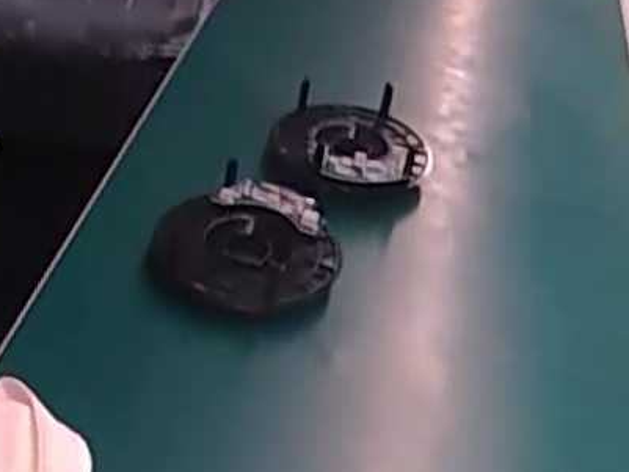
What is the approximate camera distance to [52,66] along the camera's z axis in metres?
0.883

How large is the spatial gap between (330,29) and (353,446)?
53.5 centimetres

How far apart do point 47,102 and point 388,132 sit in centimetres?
36.3

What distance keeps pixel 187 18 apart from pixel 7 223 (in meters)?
0.276

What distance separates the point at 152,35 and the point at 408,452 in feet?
1.859

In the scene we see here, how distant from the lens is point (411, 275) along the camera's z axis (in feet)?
1.947

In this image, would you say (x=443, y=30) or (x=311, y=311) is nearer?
(x=311, y=311)

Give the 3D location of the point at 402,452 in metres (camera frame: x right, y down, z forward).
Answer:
(0.040, 0.099, 0.467)

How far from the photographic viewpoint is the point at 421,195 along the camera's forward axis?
667 mm

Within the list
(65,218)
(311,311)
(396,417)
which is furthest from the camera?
(65,218)

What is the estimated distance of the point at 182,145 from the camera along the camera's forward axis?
914 millimetres

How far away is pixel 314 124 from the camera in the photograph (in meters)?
0.660

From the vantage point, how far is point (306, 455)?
0.480 m

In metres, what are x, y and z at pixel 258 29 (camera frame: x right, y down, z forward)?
(-0.053, -0.195, 0.951)

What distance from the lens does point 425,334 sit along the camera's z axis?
0.548 meters

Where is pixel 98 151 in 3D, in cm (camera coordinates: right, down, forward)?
(-19.3, -7.6, 89.3)

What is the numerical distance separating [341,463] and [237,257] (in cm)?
14.2

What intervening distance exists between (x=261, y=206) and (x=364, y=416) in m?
0.151

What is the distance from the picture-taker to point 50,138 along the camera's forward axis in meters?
0.908

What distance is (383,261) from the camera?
60.5 cm

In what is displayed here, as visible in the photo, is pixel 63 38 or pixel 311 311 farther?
pixel 63 38

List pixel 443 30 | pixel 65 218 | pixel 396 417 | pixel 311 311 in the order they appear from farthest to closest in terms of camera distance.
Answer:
pixel 65 218 > pixel 443 30 > pixel 311 311 > pixel 396 417
